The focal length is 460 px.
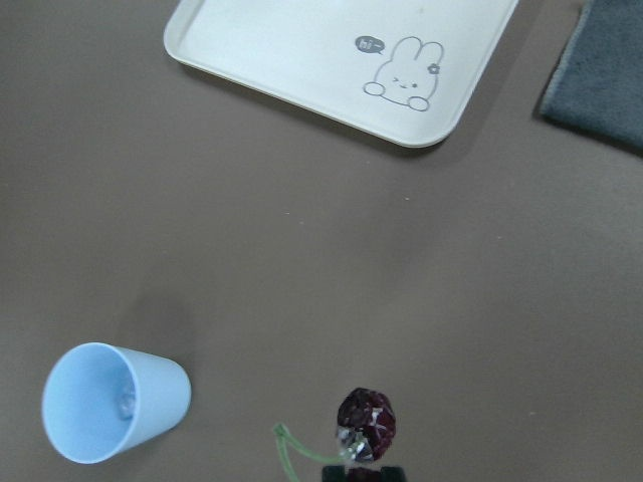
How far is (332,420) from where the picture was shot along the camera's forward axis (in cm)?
34.0

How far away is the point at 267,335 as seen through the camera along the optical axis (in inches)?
14.55

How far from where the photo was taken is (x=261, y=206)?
1.311ft

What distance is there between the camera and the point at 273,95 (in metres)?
0.417

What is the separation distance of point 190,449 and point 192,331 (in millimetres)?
91

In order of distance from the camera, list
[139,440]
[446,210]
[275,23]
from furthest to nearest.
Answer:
1. [275,23]
2. [446,210]
3. [139,440]

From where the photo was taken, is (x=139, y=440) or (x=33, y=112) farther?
(x=33, y=112)

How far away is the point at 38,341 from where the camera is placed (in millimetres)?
429

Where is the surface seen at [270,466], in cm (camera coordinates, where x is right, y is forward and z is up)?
(-3.9, 34.4, -16.8)

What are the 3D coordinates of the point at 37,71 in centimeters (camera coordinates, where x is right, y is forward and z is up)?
(-32.0, 52.0, 18.9)

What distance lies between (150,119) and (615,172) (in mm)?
405

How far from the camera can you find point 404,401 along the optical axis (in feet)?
1.082

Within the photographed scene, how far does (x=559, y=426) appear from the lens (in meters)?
0.300

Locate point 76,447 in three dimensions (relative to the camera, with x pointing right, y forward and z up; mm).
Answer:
(-166, 313, -141)

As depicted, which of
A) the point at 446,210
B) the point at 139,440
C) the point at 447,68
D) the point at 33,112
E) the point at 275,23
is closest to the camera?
the point at 139,440

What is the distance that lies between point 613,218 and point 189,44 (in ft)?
1.336

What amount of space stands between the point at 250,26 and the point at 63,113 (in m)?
0.222

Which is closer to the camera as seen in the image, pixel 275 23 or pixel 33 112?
pixel 275 23

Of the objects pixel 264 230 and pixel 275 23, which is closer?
pixel 264 230

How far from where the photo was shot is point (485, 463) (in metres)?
0.306

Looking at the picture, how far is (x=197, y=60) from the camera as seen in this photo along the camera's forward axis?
0.457 m

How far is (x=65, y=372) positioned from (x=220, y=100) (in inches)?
10.45

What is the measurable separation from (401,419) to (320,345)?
78 millimetres
